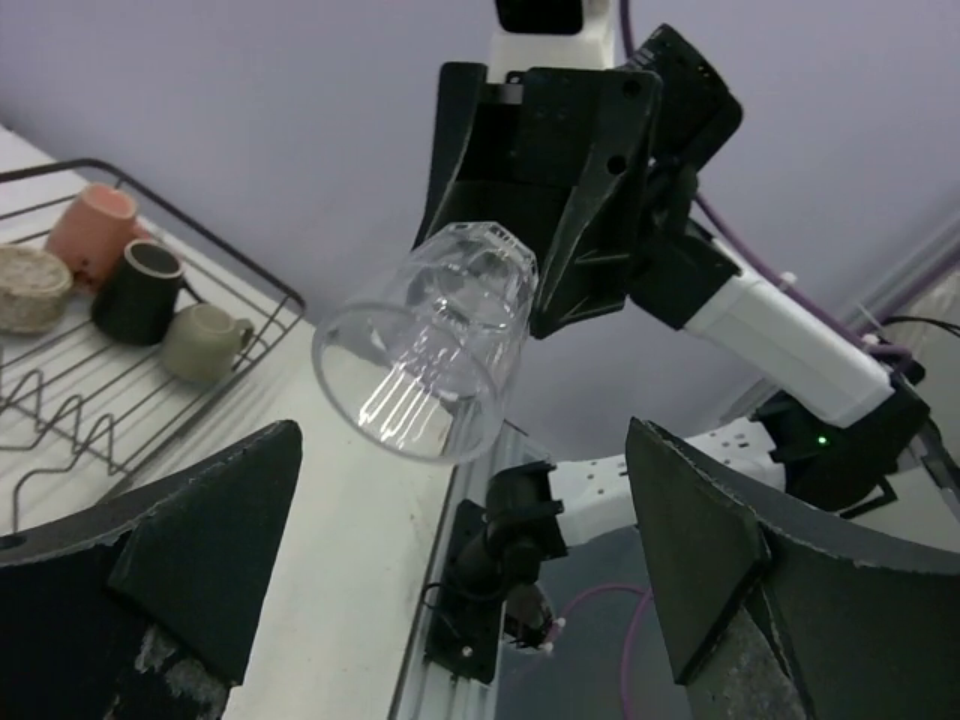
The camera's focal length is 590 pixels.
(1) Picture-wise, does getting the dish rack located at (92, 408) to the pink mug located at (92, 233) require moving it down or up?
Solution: Up
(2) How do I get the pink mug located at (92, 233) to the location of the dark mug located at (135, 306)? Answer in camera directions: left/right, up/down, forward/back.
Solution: 1.4 in right, then 2.5 in down, then 0.2 in forward
